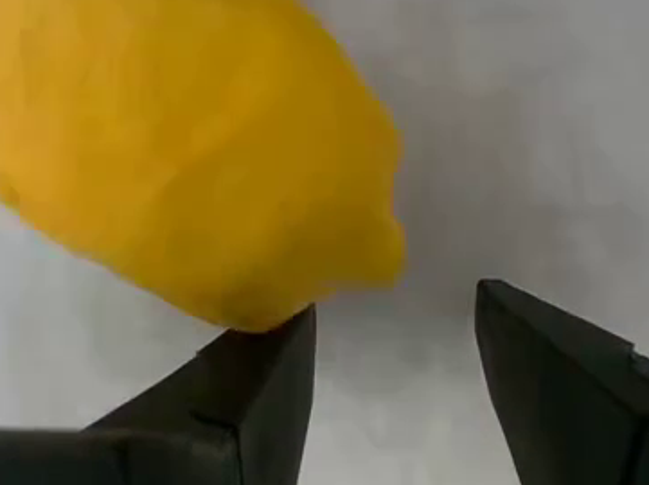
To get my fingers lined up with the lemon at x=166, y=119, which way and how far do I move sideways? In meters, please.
0.031 meters to the left.
